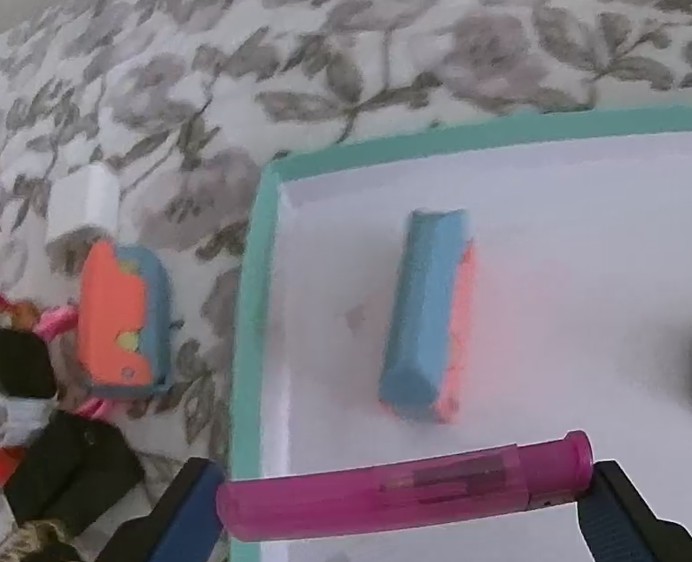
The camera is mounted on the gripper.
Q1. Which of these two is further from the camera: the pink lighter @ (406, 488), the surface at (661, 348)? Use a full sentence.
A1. In this photo, of the pink lighter @ (406, 488) and the surface at (661, 348), the more distant one is the surface at (661, 348).

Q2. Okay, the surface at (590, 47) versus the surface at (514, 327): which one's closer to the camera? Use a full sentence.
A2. In the depth comparison of the surface at (590, 47) and the surface at (514, 327), the closer one is the surface at (514, 327).

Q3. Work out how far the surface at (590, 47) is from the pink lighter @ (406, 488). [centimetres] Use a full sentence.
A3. The distance of the surface at (590, 47) from the pink lighter @ (406, 488) is about 24.3 centimetres.

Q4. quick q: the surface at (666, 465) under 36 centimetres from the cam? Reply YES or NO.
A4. YES

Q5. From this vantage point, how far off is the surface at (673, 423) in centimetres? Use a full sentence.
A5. The camera is separated from the surface at (673, 423) by 15.9 centimetres.

